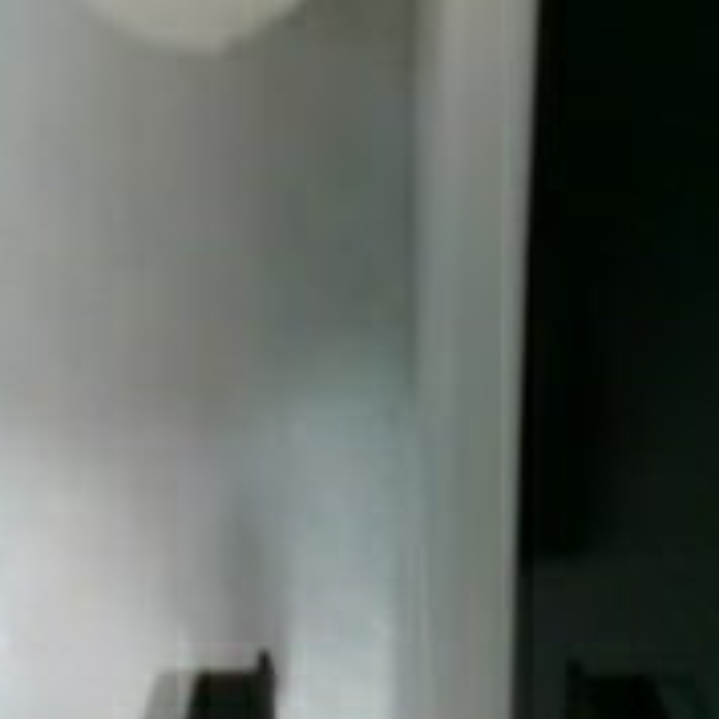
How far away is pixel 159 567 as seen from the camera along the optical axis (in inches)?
3.63

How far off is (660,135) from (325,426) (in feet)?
0.165

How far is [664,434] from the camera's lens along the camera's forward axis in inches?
3.65

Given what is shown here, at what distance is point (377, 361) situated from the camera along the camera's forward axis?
0.288 feet

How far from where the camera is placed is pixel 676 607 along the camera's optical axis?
99 millimetres

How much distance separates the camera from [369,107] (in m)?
0.081

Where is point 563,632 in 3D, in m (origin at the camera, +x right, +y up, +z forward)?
(0.031, -0.023, 0.096)

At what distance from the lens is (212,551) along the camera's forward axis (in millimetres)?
92

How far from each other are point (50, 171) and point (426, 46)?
0.047m

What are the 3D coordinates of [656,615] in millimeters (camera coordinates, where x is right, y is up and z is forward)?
(47, -23, 99)

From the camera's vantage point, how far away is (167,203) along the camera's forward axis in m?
0.082

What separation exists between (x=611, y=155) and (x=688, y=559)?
3.9 centimetres

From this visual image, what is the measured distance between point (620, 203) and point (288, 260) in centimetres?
4.5

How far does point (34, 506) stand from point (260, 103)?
0.045 m

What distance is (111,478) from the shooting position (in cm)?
8.9

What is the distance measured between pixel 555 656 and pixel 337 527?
0.035 metres

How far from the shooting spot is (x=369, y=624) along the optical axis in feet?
0.315

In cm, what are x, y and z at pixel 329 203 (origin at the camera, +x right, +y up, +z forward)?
(-0.4, 1.1, 8.3)
